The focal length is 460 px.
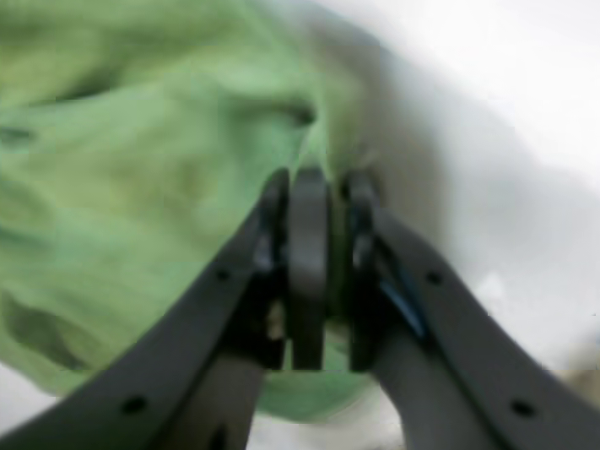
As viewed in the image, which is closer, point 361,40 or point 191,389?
point 191,389

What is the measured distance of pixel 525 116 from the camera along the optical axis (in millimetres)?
158

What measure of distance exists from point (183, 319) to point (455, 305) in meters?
0.044

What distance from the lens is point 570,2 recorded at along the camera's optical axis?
14.6cm

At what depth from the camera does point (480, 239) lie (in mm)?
173

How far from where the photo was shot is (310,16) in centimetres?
18.2

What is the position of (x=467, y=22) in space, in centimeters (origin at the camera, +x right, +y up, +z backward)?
(5.8, 7.0, -16.0)

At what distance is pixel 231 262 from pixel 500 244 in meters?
0.121

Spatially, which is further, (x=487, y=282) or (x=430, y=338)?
(x=487, y=282)

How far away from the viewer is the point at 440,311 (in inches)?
2.83

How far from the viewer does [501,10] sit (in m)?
0.155

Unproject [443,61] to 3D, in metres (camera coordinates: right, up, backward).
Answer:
(0.052, 0.059, -0.166)

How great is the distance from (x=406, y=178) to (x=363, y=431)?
0.126 meters

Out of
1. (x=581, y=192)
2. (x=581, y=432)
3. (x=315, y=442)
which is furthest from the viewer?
(x=315, y=442)

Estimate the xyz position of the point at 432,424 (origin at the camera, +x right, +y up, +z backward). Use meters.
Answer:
(0.020, -0.030, -0.068)

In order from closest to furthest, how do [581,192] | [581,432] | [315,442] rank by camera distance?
[581,432], [581,192], [315,442]

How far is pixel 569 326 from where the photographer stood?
0.545 ft

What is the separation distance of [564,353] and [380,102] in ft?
0.391

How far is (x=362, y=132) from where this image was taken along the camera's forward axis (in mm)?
183

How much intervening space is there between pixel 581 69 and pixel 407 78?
0.058 metres

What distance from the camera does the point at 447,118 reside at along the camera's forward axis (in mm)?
169

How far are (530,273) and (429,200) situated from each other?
0.046 m

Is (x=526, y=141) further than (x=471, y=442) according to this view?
Yes
